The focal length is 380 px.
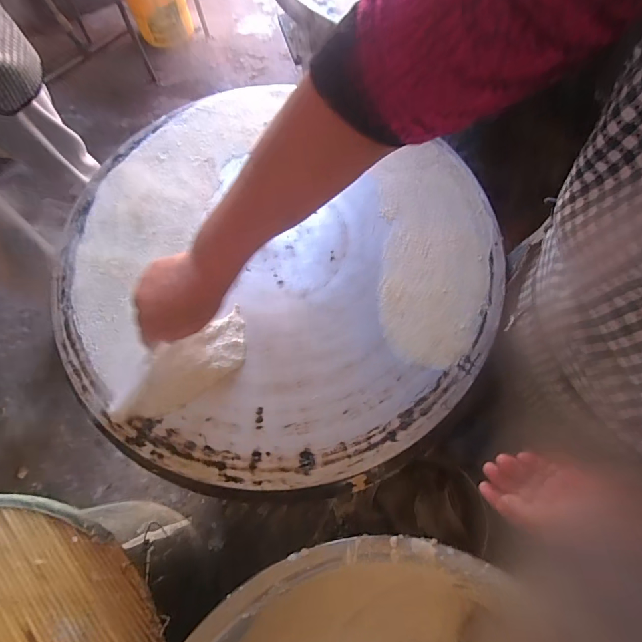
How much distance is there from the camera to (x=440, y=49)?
0.200 meters

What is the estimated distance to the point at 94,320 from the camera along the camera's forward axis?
51.8 cm

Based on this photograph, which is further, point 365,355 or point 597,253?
point 365,355

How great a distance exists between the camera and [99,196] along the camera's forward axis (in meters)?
0.590

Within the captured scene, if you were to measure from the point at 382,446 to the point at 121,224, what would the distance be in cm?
48.2

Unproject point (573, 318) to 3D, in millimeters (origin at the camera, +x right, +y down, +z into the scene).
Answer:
(182, -2, 270)

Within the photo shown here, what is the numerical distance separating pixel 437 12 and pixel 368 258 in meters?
0.342

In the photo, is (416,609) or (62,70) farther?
(62,70)

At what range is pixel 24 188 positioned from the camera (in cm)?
87.7

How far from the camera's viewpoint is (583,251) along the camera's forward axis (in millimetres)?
225

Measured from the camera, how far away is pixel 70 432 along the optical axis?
1.194m

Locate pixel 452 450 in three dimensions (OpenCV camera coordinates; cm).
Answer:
(33.2, 32.8, 96.4)

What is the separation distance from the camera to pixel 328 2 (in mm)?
713

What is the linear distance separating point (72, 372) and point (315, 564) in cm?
38.4

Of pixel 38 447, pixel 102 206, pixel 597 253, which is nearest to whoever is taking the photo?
pixel 597 253

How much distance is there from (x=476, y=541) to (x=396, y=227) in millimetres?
756

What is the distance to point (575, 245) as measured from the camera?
0.229 meters

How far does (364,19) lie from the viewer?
0.747ft

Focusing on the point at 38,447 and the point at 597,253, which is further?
the point at 38,447

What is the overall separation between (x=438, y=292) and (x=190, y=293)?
32.3cm

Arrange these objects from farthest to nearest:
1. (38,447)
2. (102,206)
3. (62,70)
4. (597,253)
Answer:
(62,70) → (38,447) → (102,206) → (597,253)

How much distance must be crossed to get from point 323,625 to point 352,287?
46.6 centimetres

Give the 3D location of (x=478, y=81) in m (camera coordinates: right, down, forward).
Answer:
(0.087, -0.132, 0.206)
